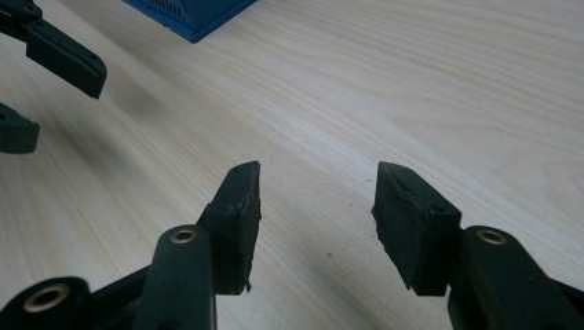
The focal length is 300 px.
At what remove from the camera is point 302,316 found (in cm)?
12.9

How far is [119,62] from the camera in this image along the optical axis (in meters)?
0.26

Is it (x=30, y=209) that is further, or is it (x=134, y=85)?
(x=134, y=85)

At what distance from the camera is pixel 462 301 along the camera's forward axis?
67mm

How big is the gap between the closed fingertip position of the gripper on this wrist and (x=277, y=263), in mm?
52

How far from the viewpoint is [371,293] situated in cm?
12.9

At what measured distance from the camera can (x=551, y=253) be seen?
0.13 m

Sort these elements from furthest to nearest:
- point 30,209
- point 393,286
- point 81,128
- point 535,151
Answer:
1. point 81,128
2. point 30,209
3. point 535,151
4. point 393,286

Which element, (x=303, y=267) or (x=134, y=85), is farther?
(x=134, y=85)

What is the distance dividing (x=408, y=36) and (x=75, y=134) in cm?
25.2

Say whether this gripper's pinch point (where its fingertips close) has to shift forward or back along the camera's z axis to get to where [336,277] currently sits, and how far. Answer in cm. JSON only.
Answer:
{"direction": "forward", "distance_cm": 2.3}

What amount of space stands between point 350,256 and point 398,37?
16.3 centimetres

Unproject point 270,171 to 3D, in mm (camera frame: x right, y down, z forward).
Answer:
(-11, 3, 172)

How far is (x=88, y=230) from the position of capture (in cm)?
16.9

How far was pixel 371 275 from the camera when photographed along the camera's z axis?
0.13m

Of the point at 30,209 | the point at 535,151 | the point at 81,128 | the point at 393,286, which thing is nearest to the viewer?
the point at 393,286

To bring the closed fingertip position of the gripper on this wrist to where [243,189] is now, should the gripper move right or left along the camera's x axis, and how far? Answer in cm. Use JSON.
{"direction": "left", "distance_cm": 2.2}

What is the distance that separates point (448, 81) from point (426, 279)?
0.500ft

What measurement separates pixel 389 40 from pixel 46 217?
254 millimetres

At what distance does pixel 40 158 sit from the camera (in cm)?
20.6

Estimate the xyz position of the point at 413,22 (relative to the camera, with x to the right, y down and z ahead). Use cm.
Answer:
(9.2, -10.7, 22.2)

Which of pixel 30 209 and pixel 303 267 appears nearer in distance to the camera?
pixel 303 267

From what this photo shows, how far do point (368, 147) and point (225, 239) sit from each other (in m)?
0.12

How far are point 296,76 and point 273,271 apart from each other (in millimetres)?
134

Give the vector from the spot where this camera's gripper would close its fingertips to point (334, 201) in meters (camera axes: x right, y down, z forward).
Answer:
(0.014, 0.010, 0.043)

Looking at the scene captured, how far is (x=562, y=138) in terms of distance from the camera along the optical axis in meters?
0.15

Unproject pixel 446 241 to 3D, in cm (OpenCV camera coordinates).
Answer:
(3.7, 1.8, 7.1)
